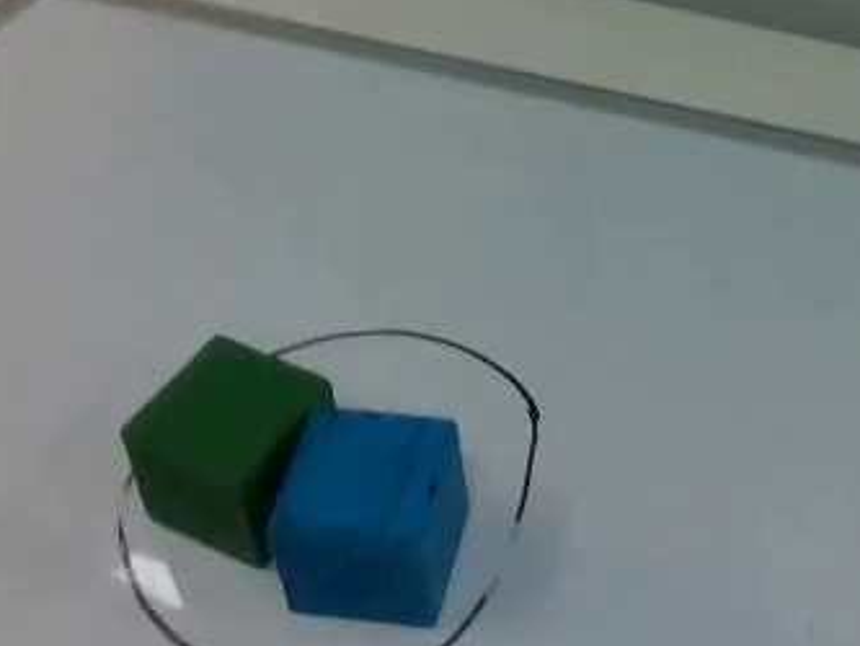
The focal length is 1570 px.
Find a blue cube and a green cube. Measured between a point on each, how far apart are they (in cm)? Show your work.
Blue cube: pixel (370, 515), depth: about 48.2 cm
Green cube: pixel (215, 437), depth: about 50.9 cm
Gap in the image plane: about 5.8 cm
Depth gap = 50.9 - 48.2 = 2.7 cm
Distance = sqrt(gap in the image plane^2 + depth gap^2) = sqrt(5.8^2 + 2.7^2) = 6.4 cm
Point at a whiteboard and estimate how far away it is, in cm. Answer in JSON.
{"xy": [850, 388], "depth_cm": 59.8}
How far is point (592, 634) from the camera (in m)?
0.51
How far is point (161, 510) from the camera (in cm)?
53.4
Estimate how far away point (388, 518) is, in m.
0.48
